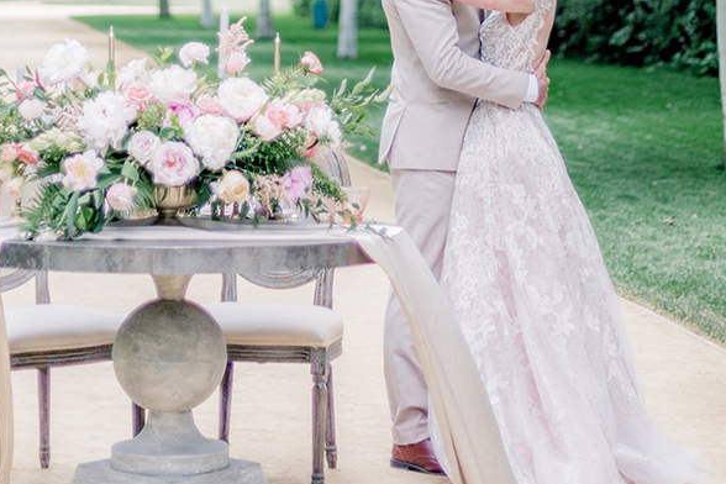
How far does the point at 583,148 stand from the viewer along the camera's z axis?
1493 centimetres

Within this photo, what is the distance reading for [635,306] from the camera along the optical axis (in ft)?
25.6

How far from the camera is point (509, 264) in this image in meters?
4.95

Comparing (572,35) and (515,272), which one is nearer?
(515,272)

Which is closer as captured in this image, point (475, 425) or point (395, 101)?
point (475, 425)

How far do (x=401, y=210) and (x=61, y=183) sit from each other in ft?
4.64

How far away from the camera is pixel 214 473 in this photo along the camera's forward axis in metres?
4.38

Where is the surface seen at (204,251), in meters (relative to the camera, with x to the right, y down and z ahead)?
(-0.42, 0.02, 3.89)

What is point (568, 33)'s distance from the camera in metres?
29.6

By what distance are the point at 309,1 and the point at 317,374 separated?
1638 inches

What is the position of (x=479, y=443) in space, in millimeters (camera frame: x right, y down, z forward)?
(327, 566, 4205)

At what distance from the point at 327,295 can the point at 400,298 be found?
1424 mm

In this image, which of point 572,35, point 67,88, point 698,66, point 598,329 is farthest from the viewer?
point 572,35

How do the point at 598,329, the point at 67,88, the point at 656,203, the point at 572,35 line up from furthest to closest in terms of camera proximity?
the point at 572,35 → the point at 656,203 → the point at 598,329 → the point at 67,88

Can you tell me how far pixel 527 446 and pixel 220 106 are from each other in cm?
155

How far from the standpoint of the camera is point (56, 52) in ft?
13.7

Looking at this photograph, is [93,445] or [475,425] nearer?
[475,425]

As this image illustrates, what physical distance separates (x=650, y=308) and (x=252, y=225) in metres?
4.01

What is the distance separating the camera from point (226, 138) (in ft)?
13.2

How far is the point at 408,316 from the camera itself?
4.19 meters

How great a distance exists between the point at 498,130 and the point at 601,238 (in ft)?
16.2

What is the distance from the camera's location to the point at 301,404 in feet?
19.3

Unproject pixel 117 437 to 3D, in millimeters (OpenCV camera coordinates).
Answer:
(-885, 707, 5351)
